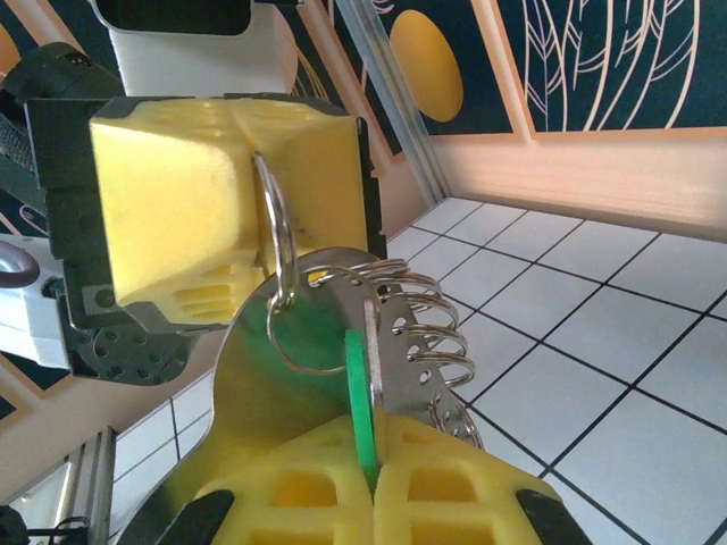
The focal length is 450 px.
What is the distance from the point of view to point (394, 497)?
2.41 inches

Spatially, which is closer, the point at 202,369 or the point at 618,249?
the point at 618,249

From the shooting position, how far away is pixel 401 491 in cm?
6.3

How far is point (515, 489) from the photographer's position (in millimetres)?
62

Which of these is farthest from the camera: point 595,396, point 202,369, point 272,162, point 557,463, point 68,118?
point 202,369

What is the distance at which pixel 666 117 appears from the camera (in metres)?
0.447

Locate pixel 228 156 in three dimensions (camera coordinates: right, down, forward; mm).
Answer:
(-19, -17, 64)

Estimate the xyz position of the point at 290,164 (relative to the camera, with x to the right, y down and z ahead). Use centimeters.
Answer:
(-1.1, -1.8, 7.1)

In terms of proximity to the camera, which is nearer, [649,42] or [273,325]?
[273,325]

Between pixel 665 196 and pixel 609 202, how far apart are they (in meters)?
0.073

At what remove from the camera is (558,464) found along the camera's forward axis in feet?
1.139

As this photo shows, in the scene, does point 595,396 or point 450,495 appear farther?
point 595,396

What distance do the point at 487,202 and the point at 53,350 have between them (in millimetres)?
666

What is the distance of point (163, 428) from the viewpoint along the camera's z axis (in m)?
0.656

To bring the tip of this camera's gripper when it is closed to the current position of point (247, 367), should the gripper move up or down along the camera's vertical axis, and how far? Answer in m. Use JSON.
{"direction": "up", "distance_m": 0.017}

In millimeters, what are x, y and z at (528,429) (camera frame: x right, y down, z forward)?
(143, 131, 384)

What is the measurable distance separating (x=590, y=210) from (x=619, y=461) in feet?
1.217

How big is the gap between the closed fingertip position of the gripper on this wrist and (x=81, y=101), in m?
0.120

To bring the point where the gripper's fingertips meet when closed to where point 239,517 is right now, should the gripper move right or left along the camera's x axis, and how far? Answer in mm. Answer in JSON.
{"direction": "left", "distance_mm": 18}

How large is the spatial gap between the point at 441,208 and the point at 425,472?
780 millimetres

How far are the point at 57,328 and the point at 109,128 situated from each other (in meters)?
0.193

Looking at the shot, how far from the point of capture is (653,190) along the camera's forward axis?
19.94 inches

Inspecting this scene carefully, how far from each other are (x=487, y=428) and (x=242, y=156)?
0.395m

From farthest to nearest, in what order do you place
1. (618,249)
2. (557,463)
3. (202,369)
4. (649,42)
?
(202,369), (618,249), (649,42), (557,463)

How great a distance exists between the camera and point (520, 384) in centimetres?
42.6

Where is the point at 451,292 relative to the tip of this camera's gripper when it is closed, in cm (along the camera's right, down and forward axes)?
(11.5, -1.4, 50.4)

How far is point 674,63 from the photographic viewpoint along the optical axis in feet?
1.350
